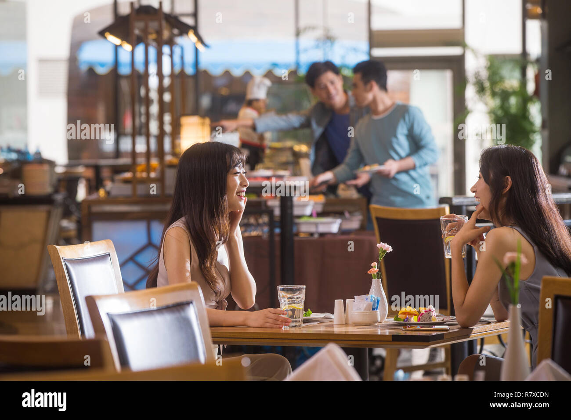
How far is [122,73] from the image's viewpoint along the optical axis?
994 cm

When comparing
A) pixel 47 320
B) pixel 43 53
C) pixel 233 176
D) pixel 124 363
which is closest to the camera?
pixel 124 363

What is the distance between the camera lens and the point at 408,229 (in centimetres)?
370

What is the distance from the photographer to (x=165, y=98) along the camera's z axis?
9.81 metres

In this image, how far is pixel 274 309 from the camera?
2.26 m

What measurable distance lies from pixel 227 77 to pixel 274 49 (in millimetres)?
755

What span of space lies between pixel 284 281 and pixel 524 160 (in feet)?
7.28

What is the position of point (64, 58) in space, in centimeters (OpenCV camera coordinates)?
(-316, -216, 1001)

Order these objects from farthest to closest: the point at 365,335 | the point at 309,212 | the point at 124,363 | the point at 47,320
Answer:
the point at 47,320 → the point at 309,212 → the point at 365,335 → the point at 124,363

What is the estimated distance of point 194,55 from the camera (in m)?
9.25

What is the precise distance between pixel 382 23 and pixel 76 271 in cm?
745

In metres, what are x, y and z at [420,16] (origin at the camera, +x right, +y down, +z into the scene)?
(1.73, -2.49, 9.01)

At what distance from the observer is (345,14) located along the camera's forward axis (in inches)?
362

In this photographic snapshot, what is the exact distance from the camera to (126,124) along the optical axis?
32.7 feet

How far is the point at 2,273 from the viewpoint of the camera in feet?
22.1

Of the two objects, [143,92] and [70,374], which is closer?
[70,374]

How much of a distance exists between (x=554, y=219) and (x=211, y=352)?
1.21 metres

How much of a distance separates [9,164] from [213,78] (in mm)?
2908

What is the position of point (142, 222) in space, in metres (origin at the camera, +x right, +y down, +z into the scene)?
(-1.08, 0.09, 5.29)

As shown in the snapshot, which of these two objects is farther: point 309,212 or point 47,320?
point 47,320

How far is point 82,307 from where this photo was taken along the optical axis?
2348 millimetres

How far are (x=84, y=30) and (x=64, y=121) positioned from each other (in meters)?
1.32
